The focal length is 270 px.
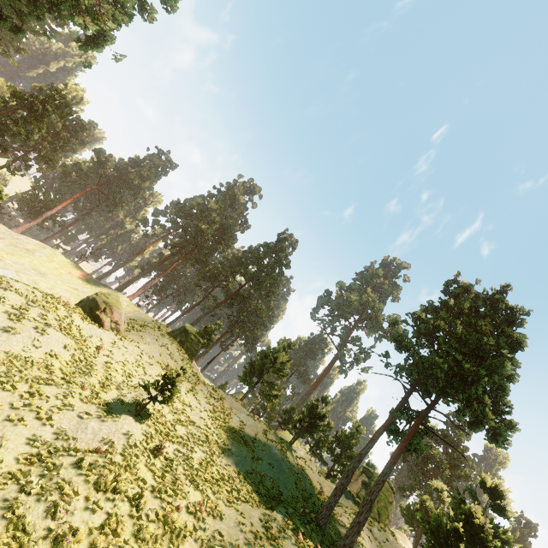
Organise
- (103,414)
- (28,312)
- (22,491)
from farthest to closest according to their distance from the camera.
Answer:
(28,312), (103,414), (22,491)

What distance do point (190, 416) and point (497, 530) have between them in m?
19.2

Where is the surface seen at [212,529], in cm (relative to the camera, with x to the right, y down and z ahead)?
(-262, 1092, 1171)

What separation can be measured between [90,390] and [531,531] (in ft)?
262

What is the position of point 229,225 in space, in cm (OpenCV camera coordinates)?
(-969, -1063, 6019)

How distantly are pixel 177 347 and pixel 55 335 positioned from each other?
13664mm

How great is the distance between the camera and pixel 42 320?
17.5m

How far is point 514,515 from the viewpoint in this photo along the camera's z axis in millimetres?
15156

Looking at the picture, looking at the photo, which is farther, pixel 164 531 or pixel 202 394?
pixel 202 394

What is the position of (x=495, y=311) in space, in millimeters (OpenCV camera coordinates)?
(19097, 3214, 23641)

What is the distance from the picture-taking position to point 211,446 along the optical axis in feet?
56.5

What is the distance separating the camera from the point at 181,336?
3441cm

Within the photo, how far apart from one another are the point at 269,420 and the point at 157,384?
154 feet

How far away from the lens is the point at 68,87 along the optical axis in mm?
65938

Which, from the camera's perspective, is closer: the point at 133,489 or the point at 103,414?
the point at 133,489

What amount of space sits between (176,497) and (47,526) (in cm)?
488

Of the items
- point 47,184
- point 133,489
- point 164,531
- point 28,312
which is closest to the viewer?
point 164,531

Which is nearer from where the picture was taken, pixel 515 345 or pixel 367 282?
pixel 515 345

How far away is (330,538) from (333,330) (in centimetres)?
6142

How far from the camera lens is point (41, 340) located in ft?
52.4

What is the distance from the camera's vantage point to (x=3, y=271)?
3095 cm

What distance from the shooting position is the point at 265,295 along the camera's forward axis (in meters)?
53.2

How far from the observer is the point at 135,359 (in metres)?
22.2
